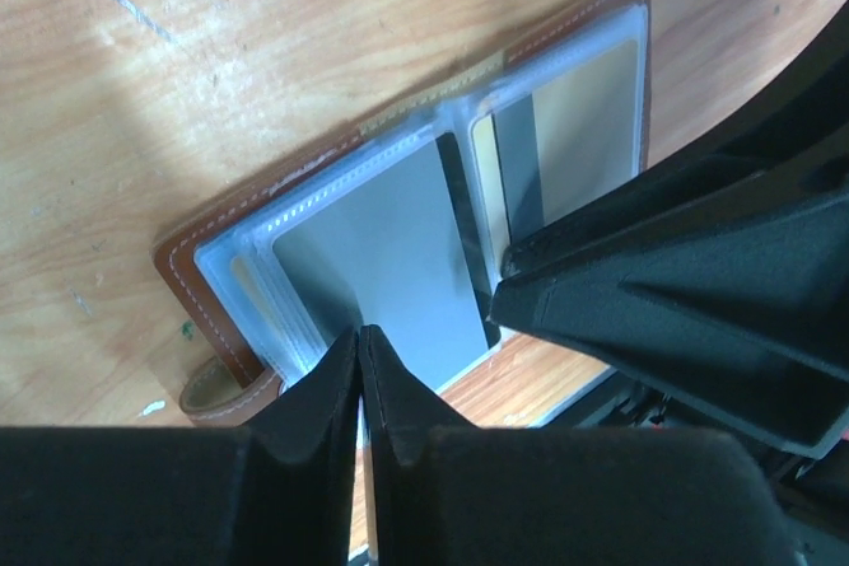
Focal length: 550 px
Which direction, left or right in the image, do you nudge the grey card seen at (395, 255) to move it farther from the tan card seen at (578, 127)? left
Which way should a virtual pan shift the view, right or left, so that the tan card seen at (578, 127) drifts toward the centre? right
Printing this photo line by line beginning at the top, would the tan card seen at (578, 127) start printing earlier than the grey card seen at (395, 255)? yes
